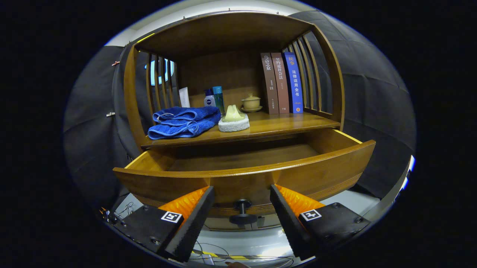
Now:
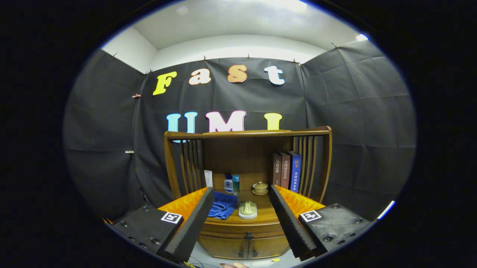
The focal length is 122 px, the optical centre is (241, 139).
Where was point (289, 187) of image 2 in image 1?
[289, 91]
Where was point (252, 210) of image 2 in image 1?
[239, 113]
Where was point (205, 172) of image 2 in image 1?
[180, 91]
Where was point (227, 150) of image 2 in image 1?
[206, 65]
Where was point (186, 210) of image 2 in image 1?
on the gripper
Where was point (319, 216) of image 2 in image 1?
on the gripper
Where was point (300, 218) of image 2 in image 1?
on the gripper
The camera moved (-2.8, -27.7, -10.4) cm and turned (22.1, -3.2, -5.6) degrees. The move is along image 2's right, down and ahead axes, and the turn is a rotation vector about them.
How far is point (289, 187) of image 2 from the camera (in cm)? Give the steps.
In image 1: (289, 91)
Lens distortion: too large to triangulate
Estimated depth: about 49.8 cm
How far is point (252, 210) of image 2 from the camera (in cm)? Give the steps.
In image 1: (239, 113)
Lens distortion: too large to triangulate
Estimated depth: about 40.6 cm
